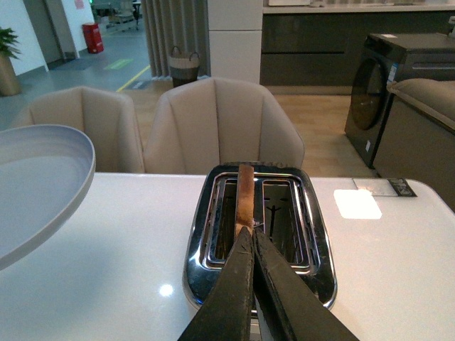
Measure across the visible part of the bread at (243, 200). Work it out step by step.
Actual span ≈ 1.9 cm
Edge pixels: (236, 200), (254, 201)
Span in the image = sqrt((254 - 236)^2 + (201 - 200)^2) = 18 px
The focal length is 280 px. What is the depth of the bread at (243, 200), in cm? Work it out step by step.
Depth = focal length * actual span / span in the image = 280 * 1.9 / 18 = 29.6 cm
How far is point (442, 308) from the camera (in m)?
0.442
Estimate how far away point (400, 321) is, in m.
0.423
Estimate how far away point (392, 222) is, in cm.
60.1
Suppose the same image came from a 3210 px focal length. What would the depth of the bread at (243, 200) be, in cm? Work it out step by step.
Depth = focal length * actual span / span in the image = 3210 * 1.9 / 18 = 338.8 cm
